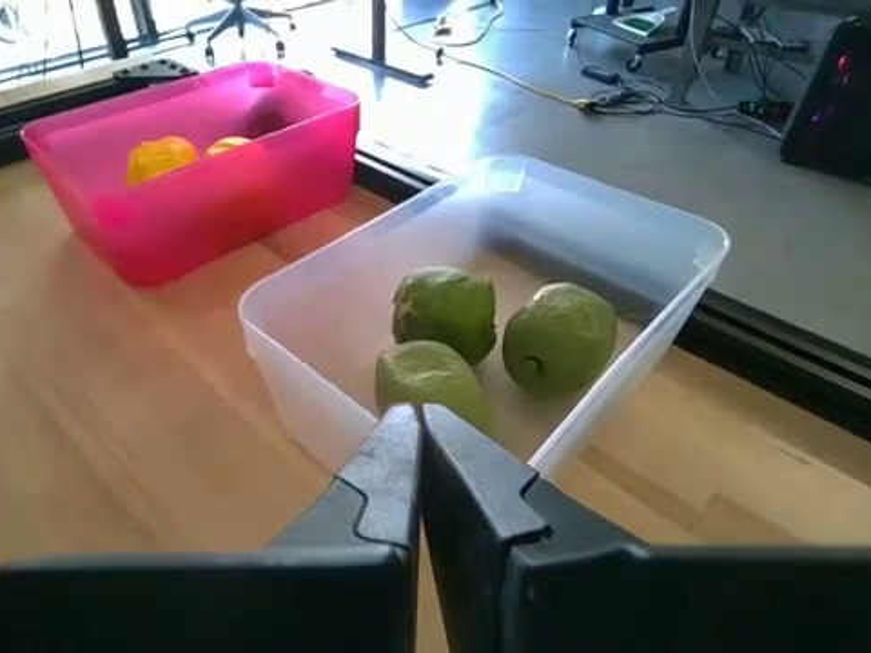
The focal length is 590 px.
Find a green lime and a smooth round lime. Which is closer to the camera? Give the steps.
Green lime: at (445, 298), depth: about 26.4 cm
Smooth round lime: at (425, 374), depth: about 22.9 cm
Compare the depths: 22.9 < 26.4
Closer: smooth round lime
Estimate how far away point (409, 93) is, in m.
2.919
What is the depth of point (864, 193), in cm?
206.5
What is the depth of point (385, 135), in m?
2.536
